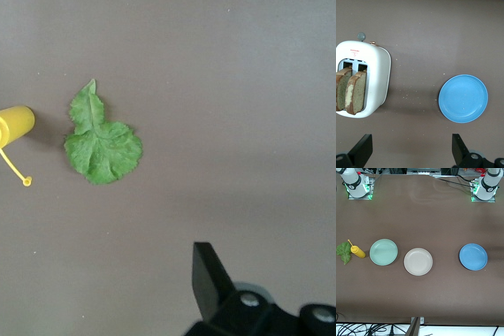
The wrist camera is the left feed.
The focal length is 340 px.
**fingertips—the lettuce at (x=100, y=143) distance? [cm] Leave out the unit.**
39.6

